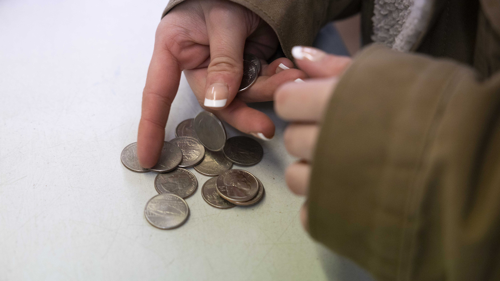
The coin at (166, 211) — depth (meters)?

0.206 m.

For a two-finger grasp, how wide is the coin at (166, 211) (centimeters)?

2.4 cm.

